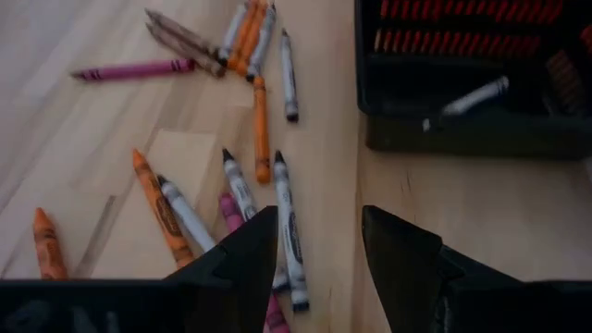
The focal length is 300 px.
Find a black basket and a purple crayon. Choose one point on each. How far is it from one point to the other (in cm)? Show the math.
Black basket: at (438, 46), depth ≈ 22.0 cm
Purple crayon: at (153, 68), depth ≈ 22.6 cm
Difference in the image plane ≈ 21.5 cm
Depth difference = 22.6 − 22.0 = 0.6 cm
Distance = √(difference in the image plane² + depth difference²) = √(21.5² + 0.6²) = 21.5 cm
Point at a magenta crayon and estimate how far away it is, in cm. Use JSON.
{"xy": [231, 206], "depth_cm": 17.0}
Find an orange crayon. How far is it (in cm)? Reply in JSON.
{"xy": [161, 208], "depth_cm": 16.9}
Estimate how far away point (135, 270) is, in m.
0.158
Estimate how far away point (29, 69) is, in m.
0.235
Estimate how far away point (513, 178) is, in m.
0.180
